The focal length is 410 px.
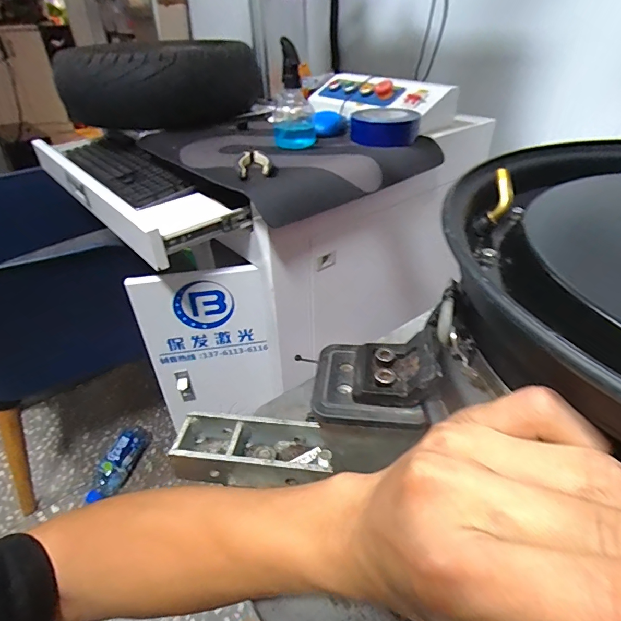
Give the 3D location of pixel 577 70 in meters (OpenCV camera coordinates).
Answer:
(0.534, -0.481, 0.820)

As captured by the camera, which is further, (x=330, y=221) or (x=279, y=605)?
(x=330, y=221)

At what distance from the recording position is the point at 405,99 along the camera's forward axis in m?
0.852

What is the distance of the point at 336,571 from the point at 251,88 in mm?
1147

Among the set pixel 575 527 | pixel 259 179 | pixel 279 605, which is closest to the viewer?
pixel 575 527

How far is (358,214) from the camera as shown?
693 mm

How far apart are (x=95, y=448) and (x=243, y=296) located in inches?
25.68

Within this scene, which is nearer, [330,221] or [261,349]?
[330,221]

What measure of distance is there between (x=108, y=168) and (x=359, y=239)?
1.546ft

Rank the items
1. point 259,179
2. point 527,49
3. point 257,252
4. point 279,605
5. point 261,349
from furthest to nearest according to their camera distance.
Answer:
1. point 527,49
2. point 261,349
3. point 257,252
4. point 259,179
5. point 279,605

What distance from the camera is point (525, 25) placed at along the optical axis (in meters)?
0.855

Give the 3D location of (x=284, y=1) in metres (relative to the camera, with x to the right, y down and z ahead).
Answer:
(-0.072, -0.838, 1.113)

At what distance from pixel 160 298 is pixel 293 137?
390mm

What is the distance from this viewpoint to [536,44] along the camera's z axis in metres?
0.852

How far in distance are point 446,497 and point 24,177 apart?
3.367ft

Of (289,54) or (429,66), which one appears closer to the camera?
(289,54)

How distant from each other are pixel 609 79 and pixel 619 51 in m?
0.047

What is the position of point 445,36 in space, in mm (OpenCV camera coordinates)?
(284, -575, 859)

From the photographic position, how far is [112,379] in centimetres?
117.1

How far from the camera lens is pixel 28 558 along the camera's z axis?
0.919ft

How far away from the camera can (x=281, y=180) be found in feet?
2.048

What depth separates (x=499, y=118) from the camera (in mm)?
908

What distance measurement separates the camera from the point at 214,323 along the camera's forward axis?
0.720 meters
